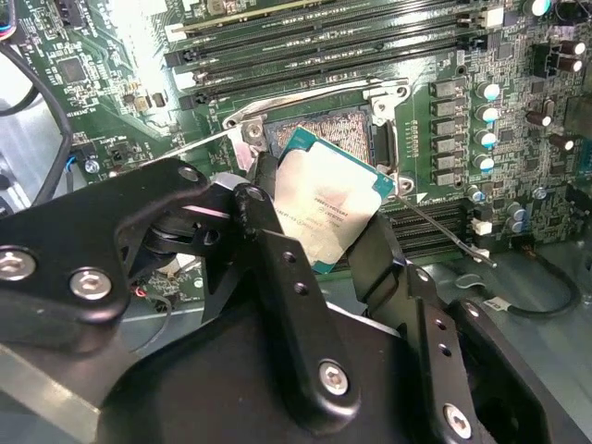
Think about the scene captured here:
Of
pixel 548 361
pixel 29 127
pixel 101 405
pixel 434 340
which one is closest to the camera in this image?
pixel 101 405

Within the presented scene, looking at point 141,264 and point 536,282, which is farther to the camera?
point 536,282

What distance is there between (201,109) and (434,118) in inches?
5.15

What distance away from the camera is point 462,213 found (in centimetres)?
22.8

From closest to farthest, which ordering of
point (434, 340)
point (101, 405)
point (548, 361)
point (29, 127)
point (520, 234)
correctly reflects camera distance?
point (101, 405) → point (434, 340) → point (548, 361) → point (29, 127) → point (520, 234)

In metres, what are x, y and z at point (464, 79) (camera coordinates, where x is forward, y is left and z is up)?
(0.195, -0.091, 0.076)

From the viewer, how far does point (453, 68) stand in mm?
193

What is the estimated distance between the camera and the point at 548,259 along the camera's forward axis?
236 mm

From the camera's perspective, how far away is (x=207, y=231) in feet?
0.351

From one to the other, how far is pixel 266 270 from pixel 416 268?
6.5cm

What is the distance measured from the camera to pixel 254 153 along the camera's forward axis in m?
0.209

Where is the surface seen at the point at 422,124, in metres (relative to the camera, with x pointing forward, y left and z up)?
(0.207, -0.073, 0.054)

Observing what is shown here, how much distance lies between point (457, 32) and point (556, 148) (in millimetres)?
96

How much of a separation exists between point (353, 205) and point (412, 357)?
0.072 m

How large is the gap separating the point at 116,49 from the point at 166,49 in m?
0.026

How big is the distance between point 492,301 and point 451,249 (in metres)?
0.042

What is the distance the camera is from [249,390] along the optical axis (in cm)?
6.1

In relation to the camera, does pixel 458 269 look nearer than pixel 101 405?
No

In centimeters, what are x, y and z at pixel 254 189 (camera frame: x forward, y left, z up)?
(11.6, 1.3, 1.0)

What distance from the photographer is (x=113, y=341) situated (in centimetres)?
6.3

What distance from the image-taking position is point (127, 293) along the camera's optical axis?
0.063 m

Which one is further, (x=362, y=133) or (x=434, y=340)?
(x=362, y=133)

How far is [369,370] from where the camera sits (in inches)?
3.04
